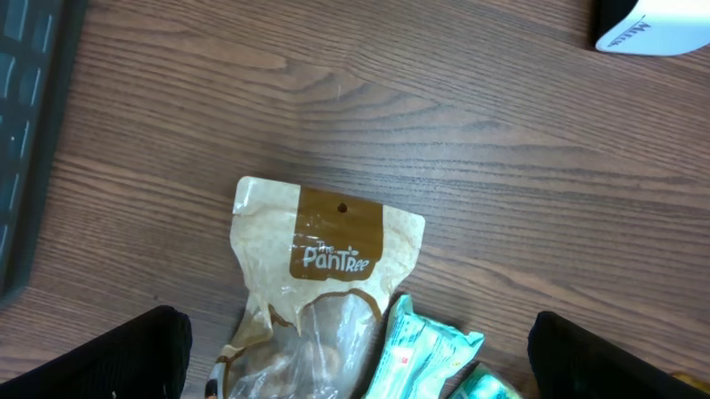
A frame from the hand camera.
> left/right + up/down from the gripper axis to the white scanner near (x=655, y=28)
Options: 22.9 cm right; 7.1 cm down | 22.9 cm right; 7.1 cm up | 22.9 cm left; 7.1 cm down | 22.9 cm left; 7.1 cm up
22.9 cm right; 7.1 cm up
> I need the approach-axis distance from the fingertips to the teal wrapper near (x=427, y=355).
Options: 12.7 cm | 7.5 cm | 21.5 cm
12.7 cm
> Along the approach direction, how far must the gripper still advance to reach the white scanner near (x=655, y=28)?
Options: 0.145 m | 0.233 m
0.233 m
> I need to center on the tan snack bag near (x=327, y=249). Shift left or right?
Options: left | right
left
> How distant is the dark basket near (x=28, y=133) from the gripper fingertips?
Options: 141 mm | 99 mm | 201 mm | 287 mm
287 mm
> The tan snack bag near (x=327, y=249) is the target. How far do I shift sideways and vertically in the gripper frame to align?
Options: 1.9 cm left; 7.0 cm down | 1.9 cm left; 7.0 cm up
1.9 cm left; 7.0 cm down
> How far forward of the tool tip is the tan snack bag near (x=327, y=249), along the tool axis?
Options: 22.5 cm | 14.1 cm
14.1 cm
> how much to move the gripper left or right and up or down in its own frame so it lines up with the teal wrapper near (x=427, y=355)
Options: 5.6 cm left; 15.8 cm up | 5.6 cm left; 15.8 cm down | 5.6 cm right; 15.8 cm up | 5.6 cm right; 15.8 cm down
5.6 cm right; 15.8 cm down
